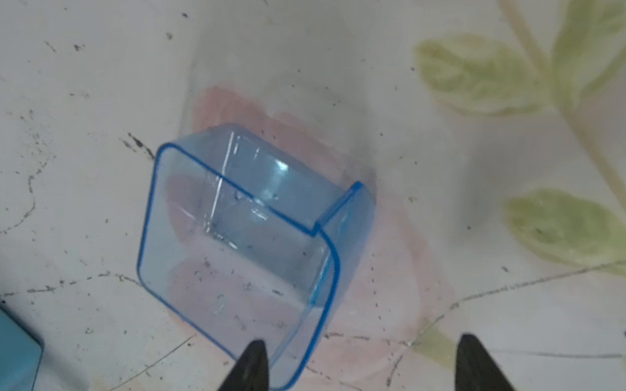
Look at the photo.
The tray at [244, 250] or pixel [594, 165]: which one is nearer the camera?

Pixel [594, 165]

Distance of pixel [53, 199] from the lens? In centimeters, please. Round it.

19 centimetres

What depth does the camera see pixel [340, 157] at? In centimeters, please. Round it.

12 centimetres

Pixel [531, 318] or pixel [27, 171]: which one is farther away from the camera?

Pixel [27, 171]

